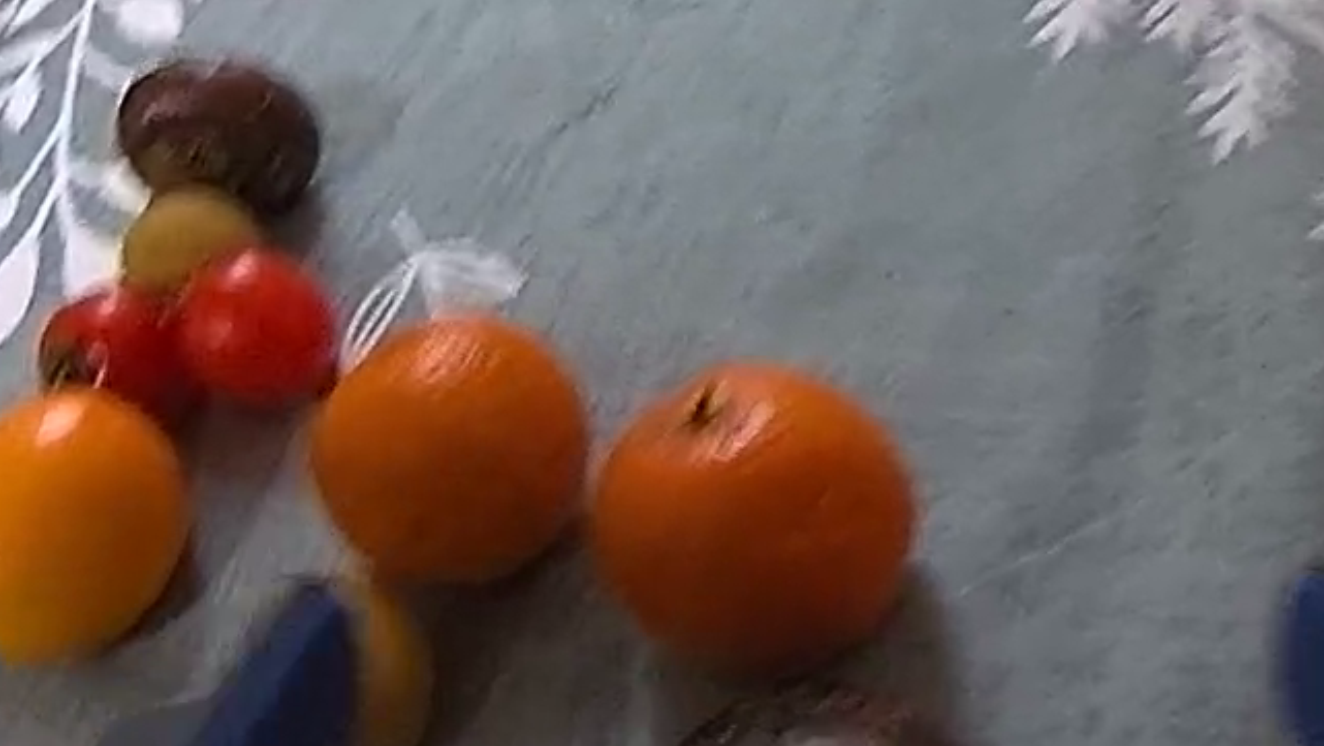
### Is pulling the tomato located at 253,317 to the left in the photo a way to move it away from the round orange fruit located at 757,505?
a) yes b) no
a

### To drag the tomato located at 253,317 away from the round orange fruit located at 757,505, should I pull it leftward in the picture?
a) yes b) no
a

